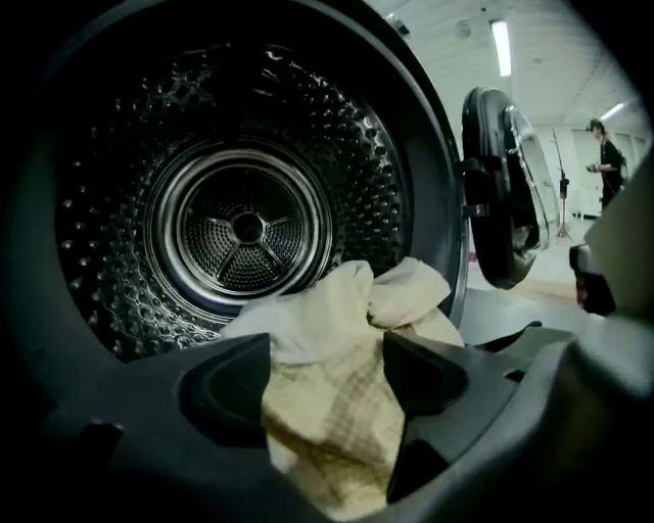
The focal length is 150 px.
Q1. The surface at (x=248, y=132) is how far from the camera?
A1. Around 35.8 cm.

Q2. camera to the surface at (x=197, y=281) longer than camera to the surface at (x=452, y=165)?
A2. Yes.

Q3. The surface at (x=406, y=155) and the surface at (x=229, y=303): which one is nearer to the camera?
A3. The surface at (x=406, y=155).

Q4. Please tell me whether the surface at (x=356, y=227) or the surface at (x=420, y=146) is farther from the camera.
A4. The surface at (x=356, y=227).

Q5. Measure how far the surface at (x=229, y=303) and the surface at (x=452, y=165) are from each other.
A5. Around 59.3 cm.

Q6. how far the surface at (x=406, y=155) from the surface at (x=420, y=146)
A6. Around 4.1 cm.

